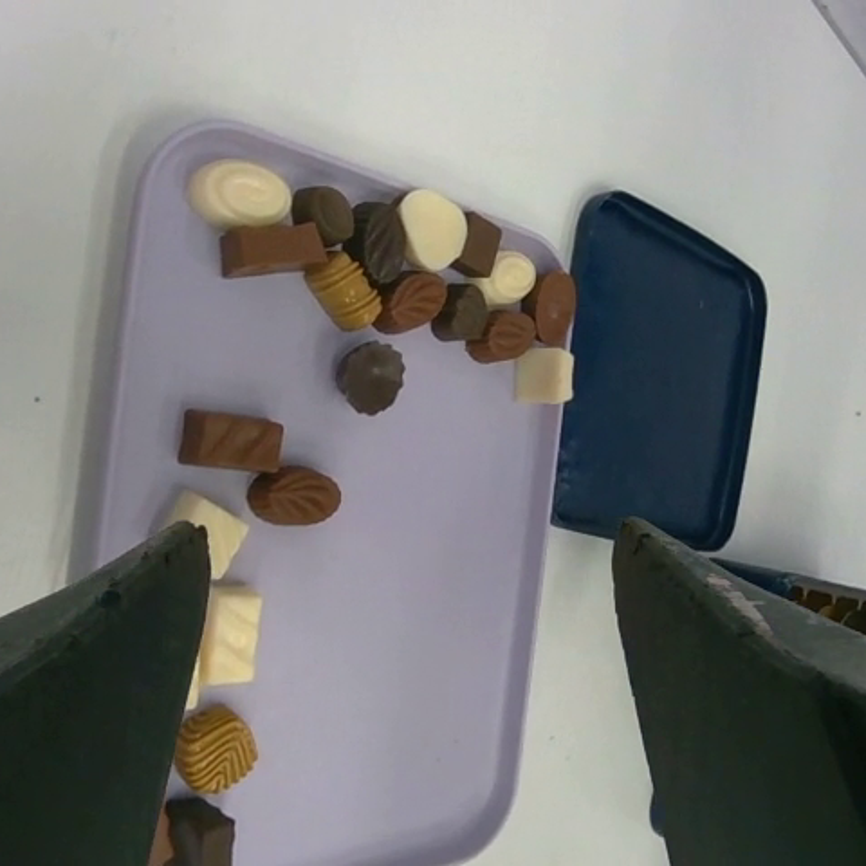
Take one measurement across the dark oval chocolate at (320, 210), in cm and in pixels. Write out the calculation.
Physical size ≈ 2.7 cm
Endpoints: (295, 191), (352, 233)
Apparent size = √((352 − 295)² + (233 − 191)²) = 71 px
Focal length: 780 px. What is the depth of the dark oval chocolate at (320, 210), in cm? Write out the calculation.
Distance = focal length × physical size ÷ apparent size = 780 × 2.7 ÷ 71 = 29.7 cm
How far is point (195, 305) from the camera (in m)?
0.285
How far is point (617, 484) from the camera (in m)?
0.446
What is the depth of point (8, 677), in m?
0.077
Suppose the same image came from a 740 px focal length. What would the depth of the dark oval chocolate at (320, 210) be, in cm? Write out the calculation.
Distance = focal length × physical size ÷ apparent size = 740 × 2.7 ÷ 71 = 28.1 cm
